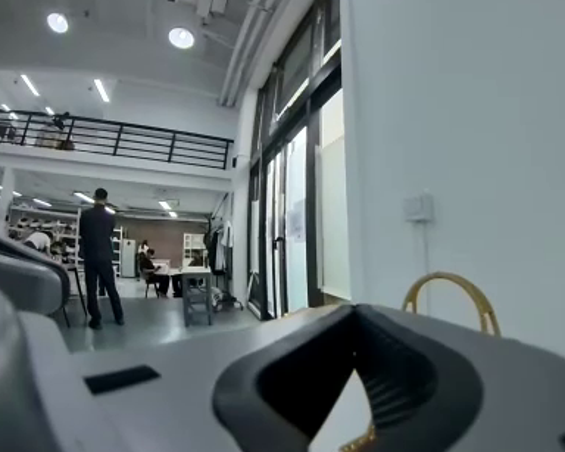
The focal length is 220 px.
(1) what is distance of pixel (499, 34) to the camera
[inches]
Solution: 11.0 inches or so.
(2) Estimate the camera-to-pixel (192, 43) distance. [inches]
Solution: Around 157.2 inches.
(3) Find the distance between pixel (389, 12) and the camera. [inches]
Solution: 27.1 inches or so.
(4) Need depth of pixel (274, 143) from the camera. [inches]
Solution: The camera is 123.5 inches from pixel (274, 143).
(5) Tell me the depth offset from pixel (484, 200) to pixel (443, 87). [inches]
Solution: I'd say 3.2 inches.
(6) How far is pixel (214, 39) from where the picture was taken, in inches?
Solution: It's roughly 157.3 inches from the lens.
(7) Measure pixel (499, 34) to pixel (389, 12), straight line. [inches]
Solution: Around 25.4 inches, point to point.
